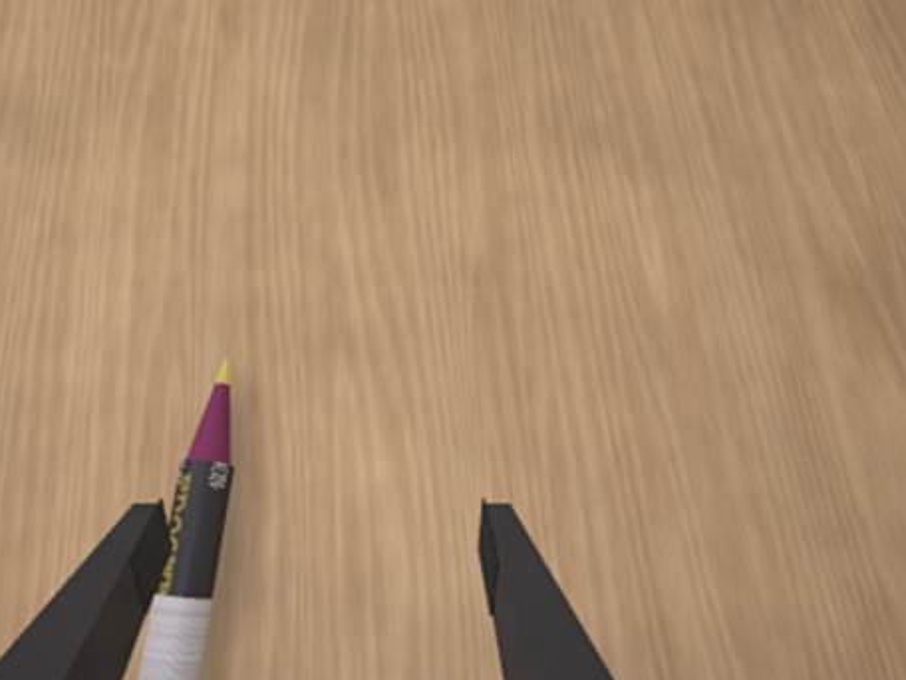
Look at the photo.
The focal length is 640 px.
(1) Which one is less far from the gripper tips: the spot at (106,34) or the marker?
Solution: The marker.
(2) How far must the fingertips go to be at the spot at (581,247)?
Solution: About 0.176 m.
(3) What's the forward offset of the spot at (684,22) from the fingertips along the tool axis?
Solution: About 0.232 m.
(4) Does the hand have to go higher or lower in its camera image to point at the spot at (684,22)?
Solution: Up.
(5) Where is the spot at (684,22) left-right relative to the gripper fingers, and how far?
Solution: Right: 0.150 m.
